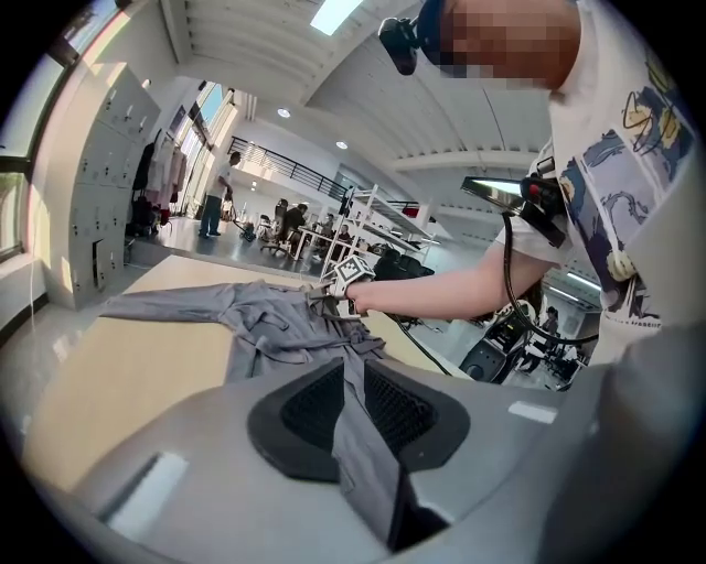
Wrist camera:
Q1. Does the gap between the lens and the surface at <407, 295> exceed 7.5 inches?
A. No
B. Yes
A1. B

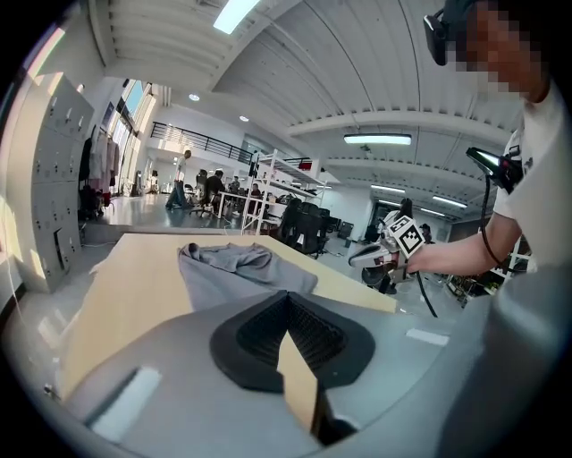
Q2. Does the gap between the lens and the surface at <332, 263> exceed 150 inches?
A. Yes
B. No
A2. B

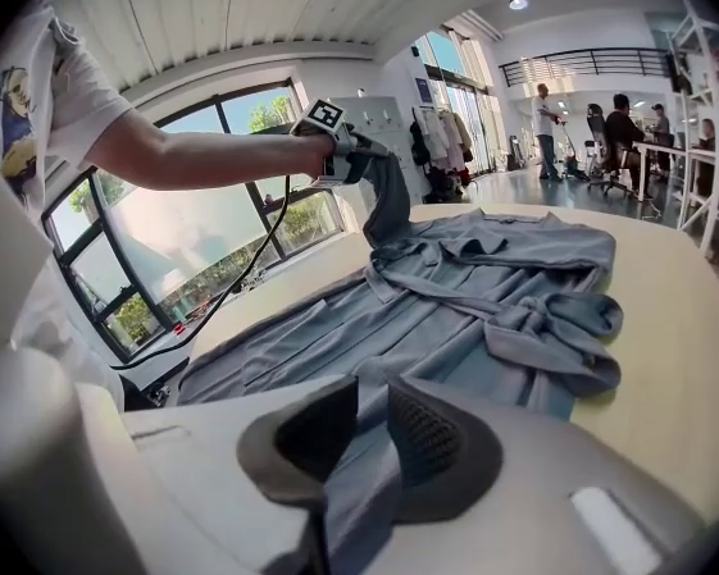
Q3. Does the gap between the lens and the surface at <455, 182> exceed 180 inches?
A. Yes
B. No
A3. B

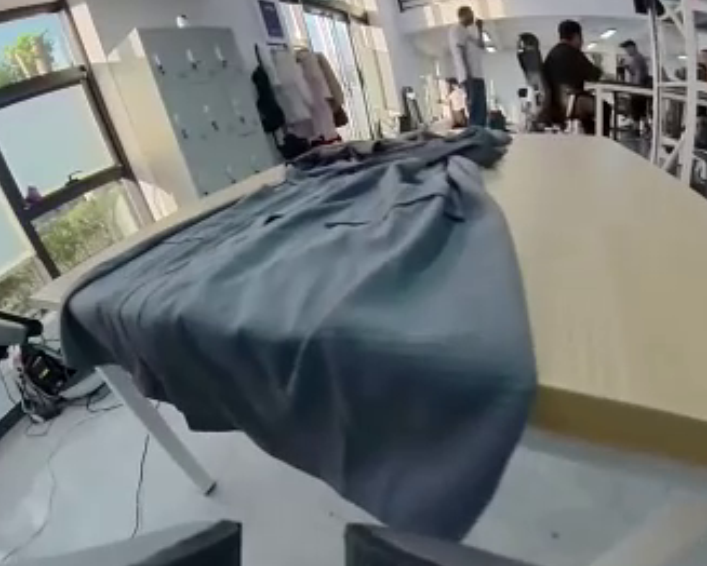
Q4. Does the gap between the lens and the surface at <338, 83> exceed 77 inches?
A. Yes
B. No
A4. A

